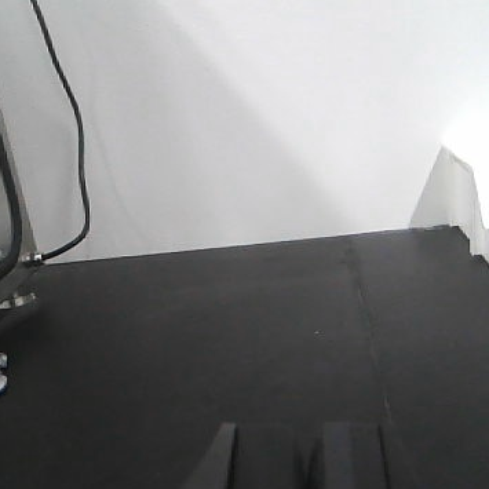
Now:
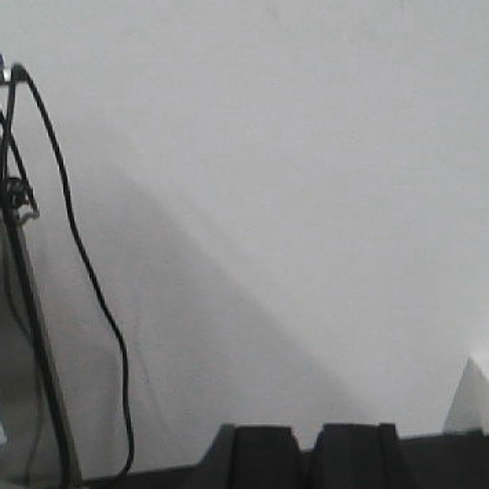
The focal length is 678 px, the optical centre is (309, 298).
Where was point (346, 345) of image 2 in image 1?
[315, 129]
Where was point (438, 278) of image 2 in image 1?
[415, 58]
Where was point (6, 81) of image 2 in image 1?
out of view
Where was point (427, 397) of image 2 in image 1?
[396, 189]
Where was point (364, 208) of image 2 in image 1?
out of view
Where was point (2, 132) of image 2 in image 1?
out of view
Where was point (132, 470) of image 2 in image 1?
[93, 256]
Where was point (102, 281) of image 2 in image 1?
[55, 45]
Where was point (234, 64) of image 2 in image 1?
out of view
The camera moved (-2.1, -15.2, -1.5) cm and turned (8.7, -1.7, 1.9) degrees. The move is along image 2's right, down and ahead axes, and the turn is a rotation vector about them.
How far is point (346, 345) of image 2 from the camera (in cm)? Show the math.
In image 1: (315, 129)
Lens distortion: small
With the camera's turn undone = (315, 129) rotated by (-8.7, 1.7, -1.9) degrees = (331, 235)
Parallax in y = 235 − 345 = -110 px
Pixels from centre = 235 − 298 = -63 px
Depth = (focal length × move down − pixels from centre × move ahead) / parallax = (678 × (-15.2) − (-63) × (-1.5)) / (-110) = (-10305.6 − 94.5) / (-110) = -10400.1 / (-110) = 94.5 cm
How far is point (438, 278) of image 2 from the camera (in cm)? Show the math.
In image 1: (415, 58)
Lens distortion: small
With the camera's turn undone = (415, 58) rotated by (-8.7, 1.7, -1.9) degrees = (425, 164)
Parallax in y = 164 − 278 = -114 px
Pixels from centre = 164 − 298 = -134 px
Depth = (focal length × move down − pixels from centre × move ahead) / parallax = (678 × (-15.2) − (-134) × (-1.5)) / (-114) = (-10305.6 − 201) / (-114) = -10506.6 / (-114) = 92.2 cm
